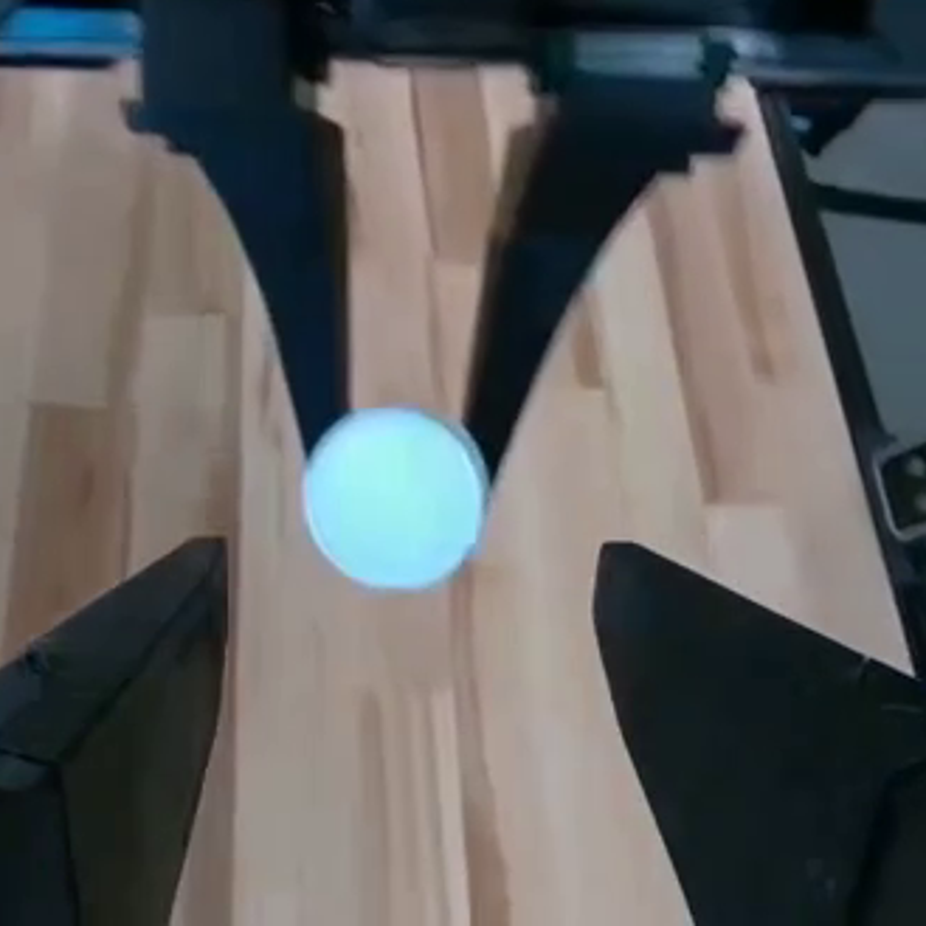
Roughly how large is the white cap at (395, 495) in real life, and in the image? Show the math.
Real span ≈ 2.5 cm
Edges: (395, 409), (395, 589)
Span in the image = 589 − 409 = 180 px
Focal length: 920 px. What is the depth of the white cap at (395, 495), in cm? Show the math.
Distance = focal length × real span ÷ span in the image = 920 × 2.5 ÷ 180 = 12.8 cm
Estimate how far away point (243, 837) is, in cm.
33.0
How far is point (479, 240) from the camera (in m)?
0.467
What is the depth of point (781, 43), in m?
0.137
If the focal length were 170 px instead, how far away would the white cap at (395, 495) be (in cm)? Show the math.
Distance = focal length × real span ÷ span in the image = 170 × 2.5 ÷ 180 = 2.4 cm
